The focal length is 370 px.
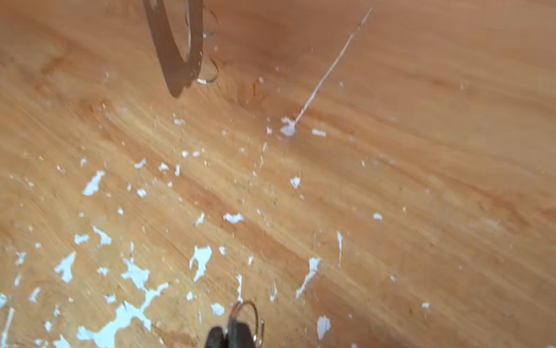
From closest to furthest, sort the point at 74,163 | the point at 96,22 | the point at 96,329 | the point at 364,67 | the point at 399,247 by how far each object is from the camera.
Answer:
the point at 96,329
the point at 399,247
the point at 74,163
the point at 364,67
the point at 96,22

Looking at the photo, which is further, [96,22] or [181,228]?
[96,22]

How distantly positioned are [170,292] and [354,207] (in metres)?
0.113

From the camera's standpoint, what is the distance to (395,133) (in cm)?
25.8

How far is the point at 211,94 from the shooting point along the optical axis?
291mm

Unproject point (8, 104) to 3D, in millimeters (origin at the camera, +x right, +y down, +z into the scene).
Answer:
(-242, -58, 295)

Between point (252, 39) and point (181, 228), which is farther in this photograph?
point (252, 39)

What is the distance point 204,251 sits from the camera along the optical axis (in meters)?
0.209

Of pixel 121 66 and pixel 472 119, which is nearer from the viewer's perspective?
pixel 472 119

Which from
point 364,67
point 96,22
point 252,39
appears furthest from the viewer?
point 96,22

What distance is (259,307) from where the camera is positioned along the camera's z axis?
0.191m

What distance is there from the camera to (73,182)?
242 mm

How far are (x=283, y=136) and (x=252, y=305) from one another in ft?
0.364

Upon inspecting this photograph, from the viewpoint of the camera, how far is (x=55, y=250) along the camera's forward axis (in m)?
0.211

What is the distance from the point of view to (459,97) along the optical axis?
0.276 metres

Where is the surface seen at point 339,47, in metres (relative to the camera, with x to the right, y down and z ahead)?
(0.052, -0.104, 0.320)

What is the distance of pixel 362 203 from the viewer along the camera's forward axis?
0.226 metres

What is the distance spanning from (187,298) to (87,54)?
0.264 meters

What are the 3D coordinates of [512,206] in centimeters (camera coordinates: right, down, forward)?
(12.6, 1.5, 22.3)

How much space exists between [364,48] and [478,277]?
189 millimetres

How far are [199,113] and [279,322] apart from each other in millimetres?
156

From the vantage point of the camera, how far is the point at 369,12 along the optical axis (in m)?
0.349

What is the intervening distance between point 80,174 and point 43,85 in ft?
0.417
